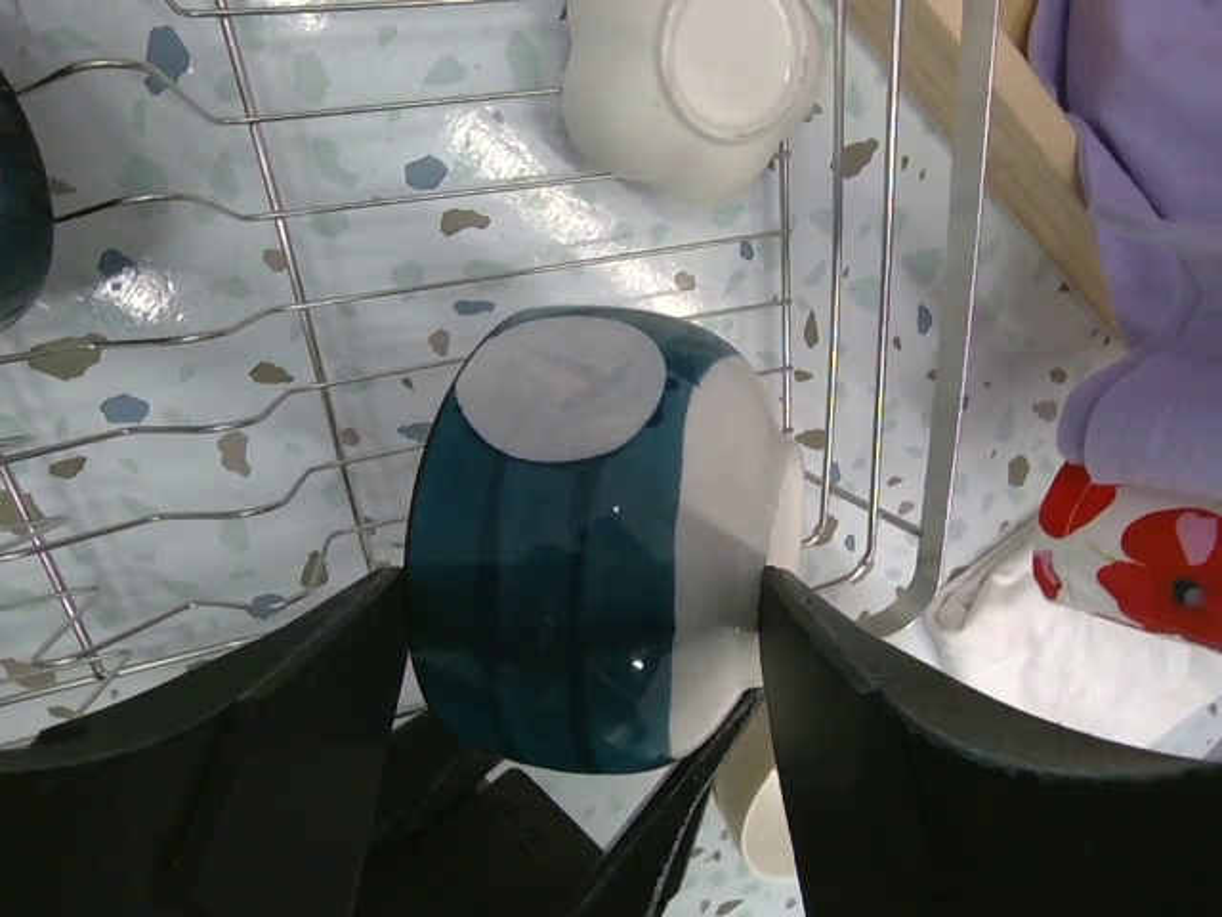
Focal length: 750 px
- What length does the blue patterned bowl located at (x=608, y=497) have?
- The longest measurement of the blue patterned bowl located at (x=608, y=497) is around 3.9 inches.
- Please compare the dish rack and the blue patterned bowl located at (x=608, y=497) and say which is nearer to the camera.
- In this photo, of the dish rack and the blue patterned bowl located at (x=608, y=497), the one closer to the camera is the blue patterned bowl.
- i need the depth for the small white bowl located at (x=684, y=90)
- The distance from the camera to the small white bowl located at (x=684, y=90) is 9.3 inches.
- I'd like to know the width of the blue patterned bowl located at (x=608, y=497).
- The real width of the blue patterned bowl located at (x=608, y=497) is roughly 2.7 inches.
